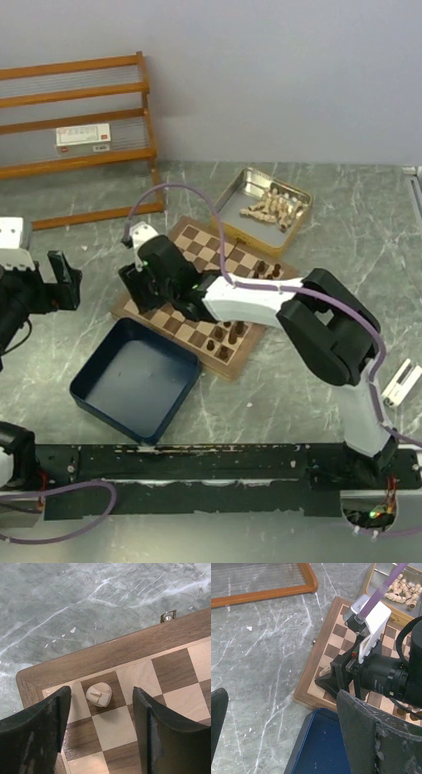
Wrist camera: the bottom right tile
(1) For the board @ (325, 648), what's the left/right correction for the gripper in inches?
Solution: right: 3.3 inches
(2) How much further along its pointing direction must the tool tip go to reach the level of the board @ (325, 648) in inches?
Solution: about 8.7 inches
